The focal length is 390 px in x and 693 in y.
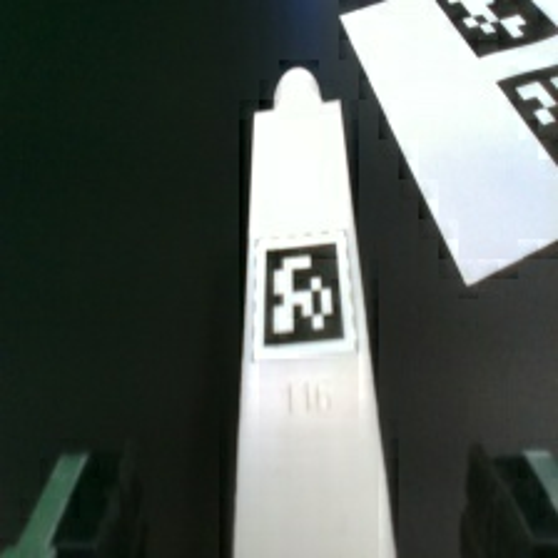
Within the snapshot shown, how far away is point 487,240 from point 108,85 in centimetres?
20.3

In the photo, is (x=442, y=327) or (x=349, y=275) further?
(x=442, y=327)

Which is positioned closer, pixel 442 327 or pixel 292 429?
pixel 292 429

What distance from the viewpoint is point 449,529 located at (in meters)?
0.106

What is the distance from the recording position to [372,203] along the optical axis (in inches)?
6.41

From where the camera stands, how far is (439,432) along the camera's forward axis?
0.386ft

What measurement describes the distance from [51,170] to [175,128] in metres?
0.063

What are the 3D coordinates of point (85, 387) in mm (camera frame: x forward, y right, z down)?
(138, -69, 22)

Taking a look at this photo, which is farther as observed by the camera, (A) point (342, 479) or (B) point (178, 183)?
(B) point (178, 183)

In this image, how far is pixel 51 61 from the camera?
0.825 ft

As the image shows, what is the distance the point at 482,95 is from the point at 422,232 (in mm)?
64

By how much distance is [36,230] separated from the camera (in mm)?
178

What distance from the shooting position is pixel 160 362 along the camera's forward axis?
13.9 cm

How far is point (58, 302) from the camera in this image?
6.20 inches

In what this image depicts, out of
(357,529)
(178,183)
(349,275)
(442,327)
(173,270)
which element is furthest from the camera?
(178,183)

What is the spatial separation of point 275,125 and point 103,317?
7.8 cm

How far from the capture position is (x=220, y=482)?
4.65 inches

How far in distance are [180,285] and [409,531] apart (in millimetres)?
96

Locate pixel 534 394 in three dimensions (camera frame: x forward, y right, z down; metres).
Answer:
(0.119, 0.076, 0.020)

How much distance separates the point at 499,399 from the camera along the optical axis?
0.394ft

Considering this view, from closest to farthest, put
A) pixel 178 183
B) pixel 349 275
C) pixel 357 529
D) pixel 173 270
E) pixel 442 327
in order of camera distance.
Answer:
pixel 357 529 < pixel 349 275 < pixel 442 327 < pixel 173 270 < pixel 178 183

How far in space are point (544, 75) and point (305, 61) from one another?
0.384ft

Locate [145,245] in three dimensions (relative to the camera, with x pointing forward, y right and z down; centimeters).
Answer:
(16.7, -5.8, -0.7)
